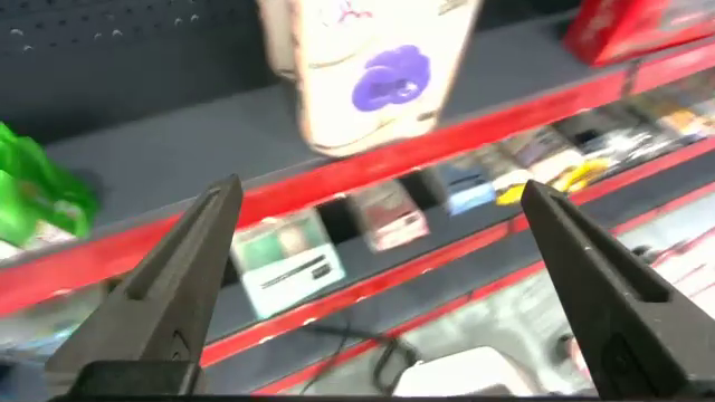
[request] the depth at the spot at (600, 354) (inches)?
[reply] 3.5 inches.
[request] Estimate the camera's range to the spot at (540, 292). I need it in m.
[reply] 1.269 meters.
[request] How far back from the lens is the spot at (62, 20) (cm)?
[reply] 42.2 centimeters.
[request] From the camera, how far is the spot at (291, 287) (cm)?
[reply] 66.7 centimeters.
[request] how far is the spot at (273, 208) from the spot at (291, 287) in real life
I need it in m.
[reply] 0.332 meters.
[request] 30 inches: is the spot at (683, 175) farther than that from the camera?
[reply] Yes.
